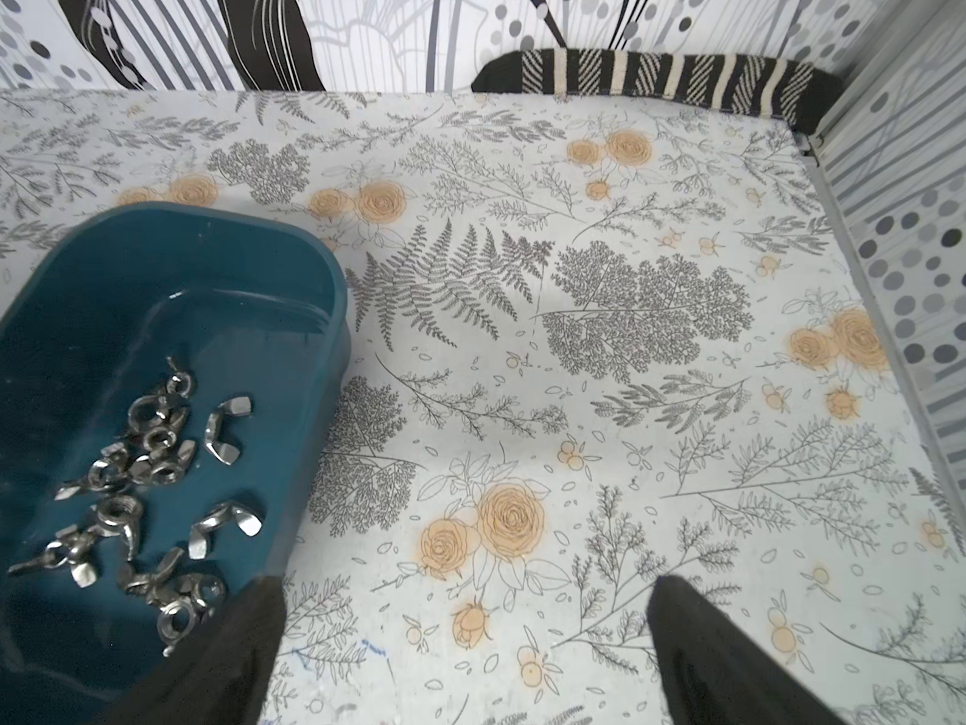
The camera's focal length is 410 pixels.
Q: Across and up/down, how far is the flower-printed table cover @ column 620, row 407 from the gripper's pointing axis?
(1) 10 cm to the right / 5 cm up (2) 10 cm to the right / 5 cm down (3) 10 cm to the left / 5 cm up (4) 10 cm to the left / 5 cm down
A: (2)
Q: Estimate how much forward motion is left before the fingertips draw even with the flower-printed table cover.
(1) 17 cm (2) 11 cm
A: (1)
